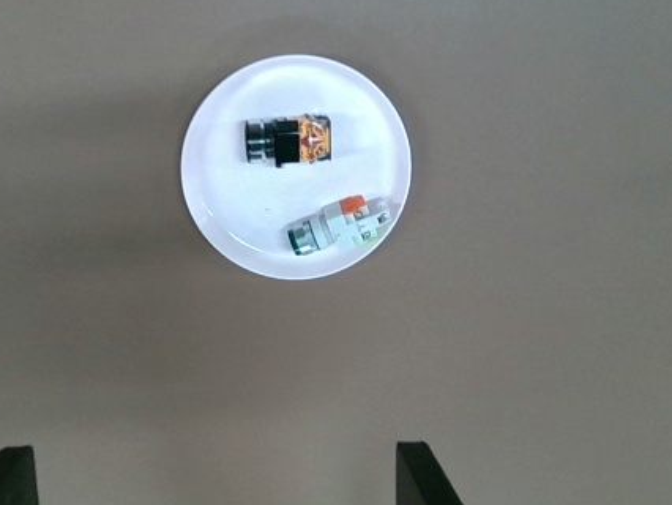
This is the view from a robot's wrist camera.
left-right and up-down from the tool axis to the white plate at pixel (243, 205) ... 0.4 cm right and 4.1 cm up
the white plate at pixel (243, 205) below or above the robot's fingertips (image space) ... above
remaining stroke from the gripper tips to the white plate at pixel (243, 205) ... 35.8 cm
